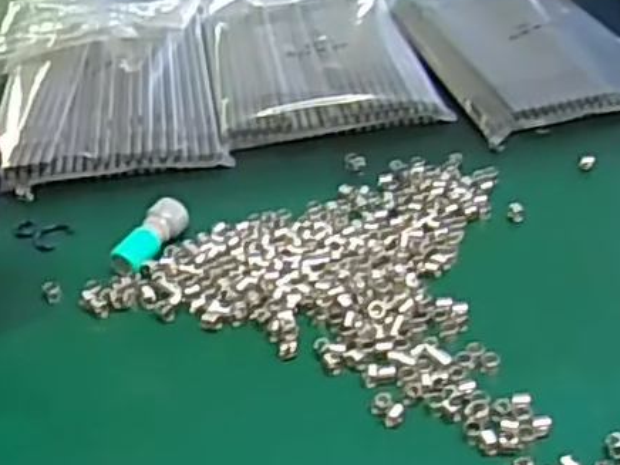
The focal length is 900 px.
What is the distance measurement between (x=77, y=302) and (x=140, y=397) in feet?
0.339

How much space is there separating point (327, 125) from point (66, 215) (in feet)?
0.707

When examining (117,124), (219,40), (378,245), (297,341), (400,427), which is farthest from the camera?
(219,40)

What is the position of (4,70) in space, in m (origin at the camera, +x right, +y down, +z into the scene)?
(-0.276, -0.147, 0.865)

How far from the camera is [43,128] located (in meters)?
0.741

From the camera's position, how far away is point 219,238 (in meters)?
0.615

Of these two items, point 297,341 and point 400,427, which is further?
point 297,341

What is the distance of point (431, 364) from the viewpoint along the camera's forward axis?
1.615 feet

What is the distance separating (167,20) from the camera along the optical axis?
2.938 ft

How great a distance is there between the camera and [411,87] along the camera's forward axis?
0.762 meters

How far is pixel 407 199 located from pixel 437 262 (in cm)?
8.1

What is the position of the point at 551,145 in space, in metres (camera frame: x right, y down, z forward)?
(0.190, -0.069, 0.697)

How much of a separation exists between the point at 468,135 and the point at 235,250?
23.2 centimetres

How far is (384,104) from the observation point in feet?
2.449

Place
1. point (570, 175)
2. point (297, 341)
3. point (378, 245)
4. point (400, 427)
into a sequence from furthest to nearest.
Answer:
point (570, 175)
point (378, 245)
point (297, 341)
point (400, 427)

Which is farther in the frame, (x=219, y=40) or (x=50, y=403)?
(x=219, y=40)

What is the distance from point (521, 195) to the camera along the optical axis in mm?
633

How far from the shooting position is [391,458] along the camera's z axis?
44.8cm

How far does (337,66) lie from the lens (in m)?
0.806

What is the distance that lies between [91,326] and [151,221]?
0.090 m

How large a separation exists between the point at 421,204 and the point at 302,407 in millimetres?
205

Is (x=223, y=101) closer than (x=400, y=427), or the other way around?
(x=400, y=427)

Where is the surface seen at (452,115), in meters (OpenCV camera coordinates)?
(0.118, -0.096, 0.739)
